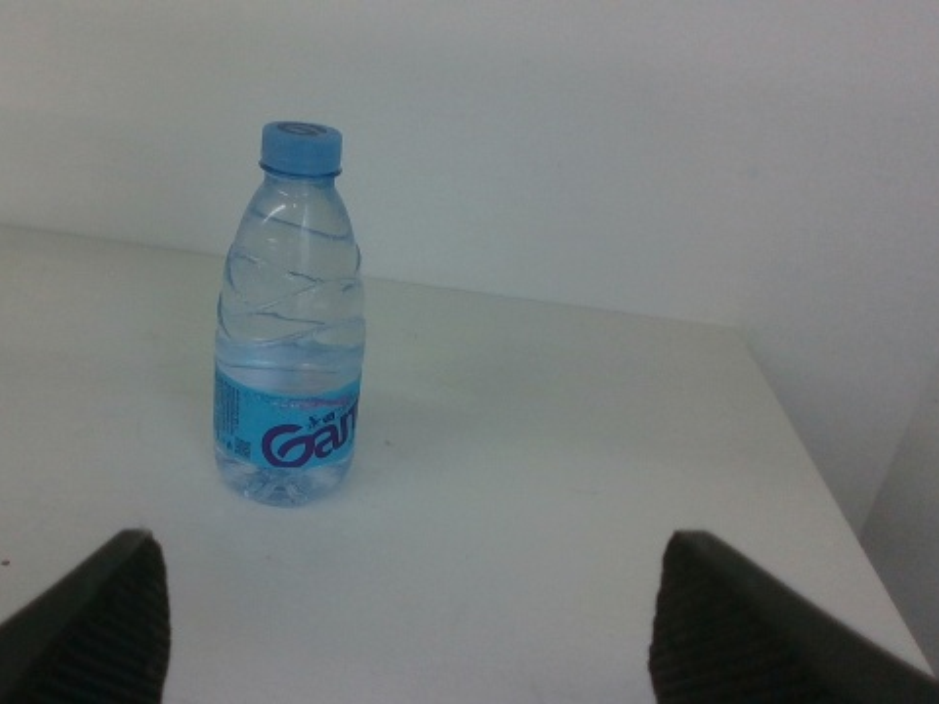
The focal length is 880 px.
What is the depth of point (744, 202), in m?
0.618
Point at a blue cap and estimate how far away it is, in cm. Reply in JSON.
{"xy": [300, 143], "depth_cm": 34.6}
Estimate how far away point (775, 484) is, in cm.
48.5
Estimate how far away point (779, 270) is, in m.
0.639
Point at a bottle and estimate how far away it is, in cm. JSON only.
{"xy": [290, 296], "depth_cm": 36.0}
